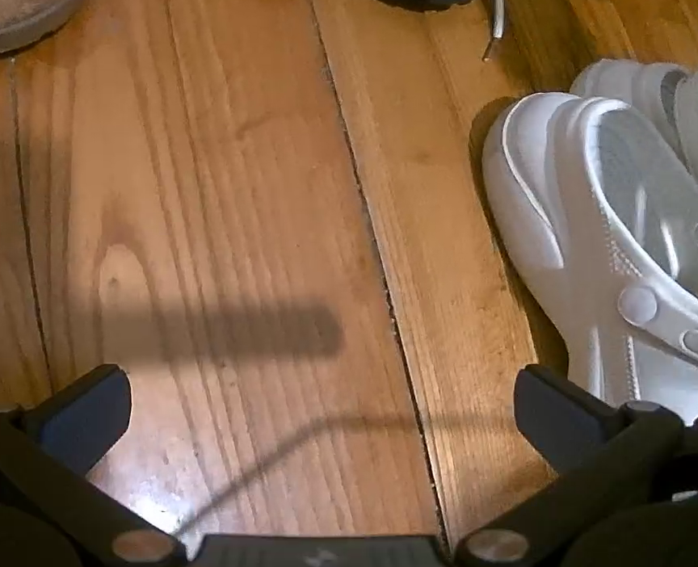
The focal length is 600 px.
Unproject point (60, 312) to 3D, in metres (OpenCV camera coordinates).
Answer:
(-0.101, 0.011, 0.196)

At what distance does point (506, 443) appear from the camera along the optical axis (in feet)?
0.923

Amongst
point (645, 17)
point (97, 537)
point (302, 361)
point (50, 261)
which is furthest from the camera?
point (645, 17)

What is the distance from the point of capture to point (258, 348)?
9.06 inches

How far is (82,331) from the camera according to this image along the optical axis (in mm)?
199

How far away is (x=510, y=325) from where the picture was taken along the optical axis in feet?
0.963

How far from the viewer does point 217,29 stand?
244 mm

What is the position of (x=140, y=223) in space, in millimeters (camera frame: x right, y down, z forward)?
(-78, -22, 215)

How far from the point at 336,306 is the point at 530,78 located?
195 millimetres

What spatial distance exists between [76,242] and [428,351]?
0.155 m

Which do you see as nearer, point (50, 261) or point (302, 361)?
point (50, 261)

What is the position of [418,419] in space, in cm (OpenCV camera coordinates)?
(3.1, 6.0, 26.0)

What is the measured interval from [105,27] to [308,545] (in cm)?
22.7

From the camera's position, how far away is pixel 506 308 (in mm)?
294

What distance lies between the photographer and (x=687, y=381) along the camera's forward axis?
0.243m

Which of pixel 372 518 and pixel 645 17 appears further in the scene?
pixel 645 17

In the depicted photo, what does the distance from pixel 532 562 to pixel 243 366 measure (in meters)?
0.176

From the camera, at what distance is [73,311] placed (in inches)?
7.80

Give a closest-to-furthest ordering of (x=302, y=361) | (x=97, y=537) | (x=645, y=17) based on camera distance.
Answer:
(x=97, y=537)
(x=302, y=361)
(x=645, y=17)

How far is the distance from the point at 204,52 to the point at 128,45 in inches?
1.33

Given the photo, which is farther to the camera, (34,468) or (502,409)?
(502,409)

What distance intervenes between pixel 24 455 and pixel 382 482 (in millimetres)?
189

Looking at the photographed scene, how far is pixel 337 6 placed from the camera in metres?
0.276
